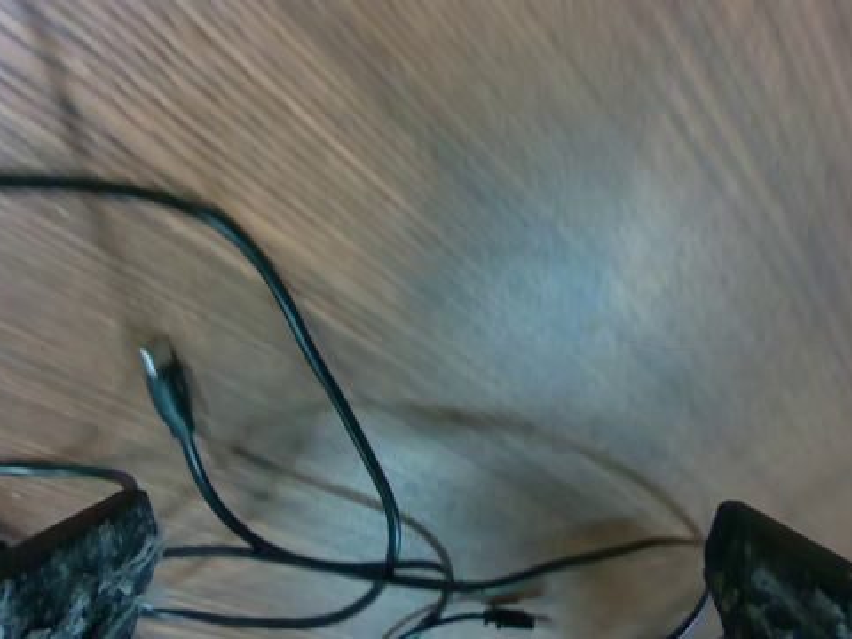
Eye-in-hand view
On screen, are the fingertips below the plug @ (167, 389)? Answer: yes
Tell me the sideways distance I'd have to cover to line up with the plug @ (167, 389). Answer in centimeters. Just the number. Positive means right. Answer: -7.1
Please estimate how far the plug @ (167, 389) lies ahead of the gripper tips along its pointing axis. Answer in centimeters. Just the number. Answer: 5.7
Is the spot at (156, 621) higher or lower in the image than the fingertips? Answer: lower
